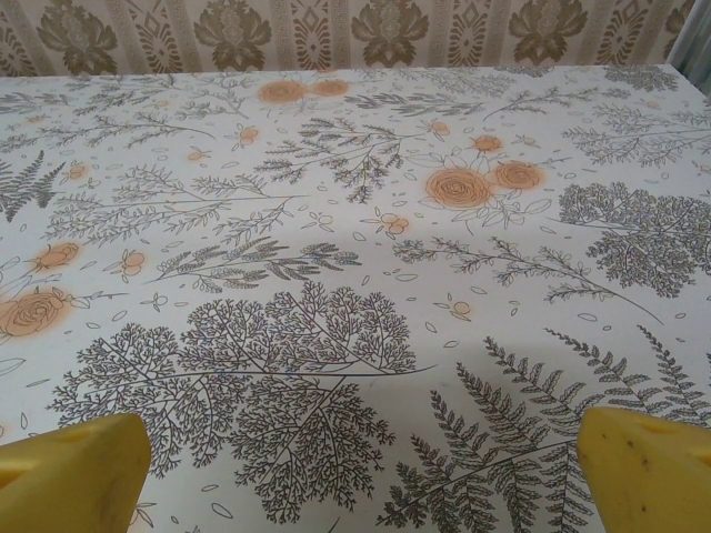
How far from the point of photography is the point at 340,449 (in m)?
0.167

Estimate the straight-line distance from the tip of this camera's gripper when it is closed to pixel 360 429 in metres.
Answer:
0.083

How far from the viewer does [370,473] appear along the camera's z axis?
16.0cm

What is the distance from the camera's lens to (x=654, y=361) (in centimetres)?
18.8

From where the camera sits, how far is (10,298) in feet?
0.721

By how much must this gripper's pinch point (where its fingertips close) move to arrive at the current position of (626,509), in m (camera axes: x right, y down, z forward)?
(0.048, 0.009, -0.014)

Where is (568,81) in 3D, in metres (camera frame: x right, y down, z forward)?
(0.177, -0.156, 0.363)

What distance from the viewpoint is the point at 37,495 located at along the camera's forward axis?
0.064 metres

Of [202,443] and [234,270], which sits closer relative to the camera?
[202,443]

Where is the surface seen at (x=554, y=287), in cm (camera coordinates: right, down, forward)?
(9.9, 1.0, 21.7)

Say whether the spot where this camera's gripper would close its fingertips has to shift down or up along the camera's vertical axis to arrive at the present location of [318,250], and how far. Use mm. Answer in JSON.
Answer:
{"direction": "up", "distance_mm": 44}

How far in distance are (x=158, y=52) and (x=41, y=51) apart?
0.353ft

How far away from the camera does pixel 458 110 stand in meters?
0.334

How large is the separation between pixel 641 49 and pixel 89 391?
1.669 ft

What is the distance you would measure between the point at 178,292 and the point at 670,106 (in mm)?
379

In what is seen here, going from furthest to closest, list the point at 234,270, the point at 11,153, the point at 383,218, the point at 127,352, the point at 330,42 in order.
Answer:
1. the point at 330,42
2. the point at 11,153
3. the point at 383,218
4. the point at 234,270
5. the point at 127,352

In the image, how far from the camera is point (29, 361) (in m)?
0.195

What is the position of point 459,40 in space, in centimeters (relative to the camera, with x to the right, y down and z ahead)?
(9.3, -20.8, 39.6)

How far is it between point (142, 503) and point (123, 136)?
0.266 metres

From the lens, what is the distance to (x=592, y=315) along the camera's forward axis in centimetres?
20.5

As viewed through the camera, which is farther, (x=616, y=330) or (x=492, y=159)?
(x=492, y=159)

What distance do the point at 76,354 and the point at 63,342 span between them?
11mm

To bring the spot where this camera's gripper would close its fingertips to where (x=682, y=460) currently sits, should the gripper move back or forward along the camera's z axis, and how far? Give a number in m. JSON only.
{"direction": "back", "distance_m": 0.026}

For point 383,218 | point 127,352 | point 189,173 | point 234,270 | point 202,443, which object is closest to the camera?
point 202,443

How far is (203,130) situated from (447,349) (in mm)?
245

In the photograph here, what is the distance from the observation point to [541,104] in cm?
33.8
